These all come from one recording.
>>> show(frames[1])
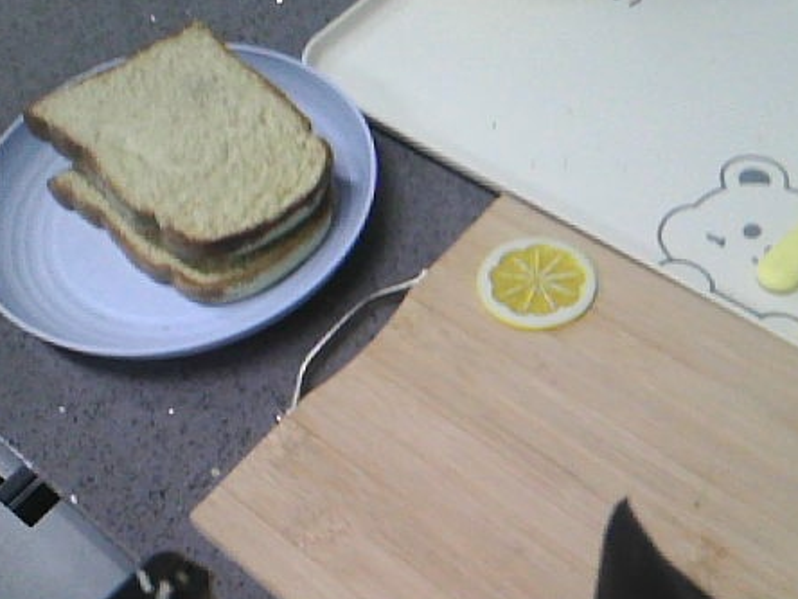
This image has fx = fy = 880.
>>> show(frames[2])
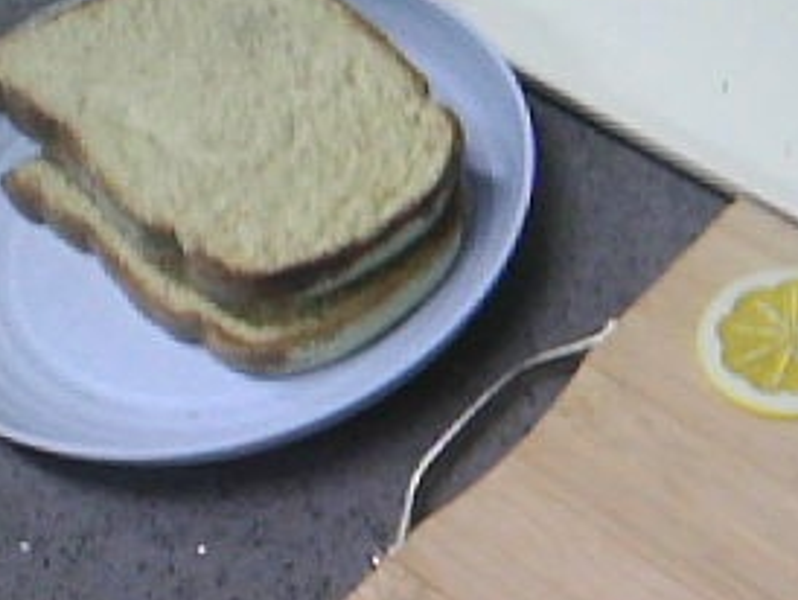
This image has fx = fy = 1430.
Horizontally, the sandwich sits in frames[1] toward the left.
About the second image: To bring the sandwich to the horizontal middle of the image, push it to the right.
